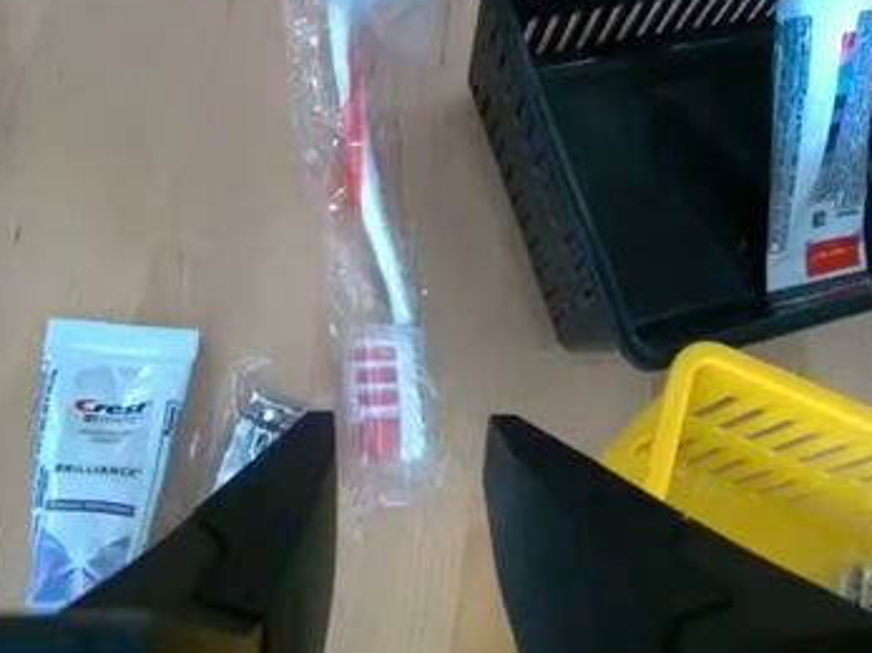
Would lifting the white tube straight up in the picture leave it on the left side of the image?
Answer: no
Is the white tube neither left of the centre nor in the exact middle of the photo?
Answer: yes
